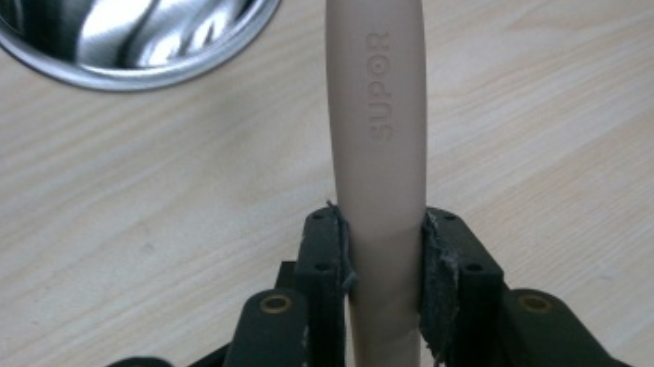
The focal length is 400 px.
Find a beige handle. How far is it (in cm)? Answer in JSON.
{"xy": [373, 15], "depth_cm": 8.0}
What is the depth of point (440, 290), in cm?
8.3
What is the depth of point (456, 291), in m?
0.075
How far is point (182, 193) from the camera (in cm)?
17.0
